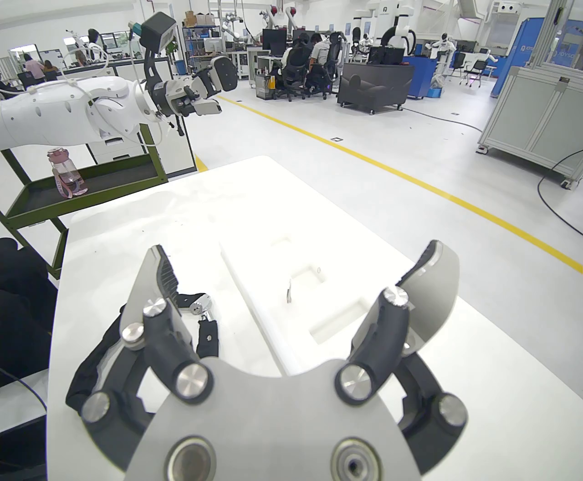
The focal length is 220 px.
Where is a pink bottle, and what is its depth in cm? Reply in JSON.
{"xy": [65, 177], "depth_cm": 81.4}
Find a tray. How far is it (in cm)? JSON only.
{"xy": [273, 328], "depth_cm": 29.2}
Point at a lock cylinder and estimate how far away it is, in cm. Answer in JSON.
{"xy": [200, 306], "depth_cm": 35.4}
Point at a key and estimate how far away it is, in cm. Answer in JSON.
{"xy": [288, 293], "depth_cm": 33.0}
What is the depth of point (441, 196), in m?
1.695
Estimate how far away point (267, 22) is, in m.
4.661
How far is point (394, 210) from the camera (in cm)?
156.4
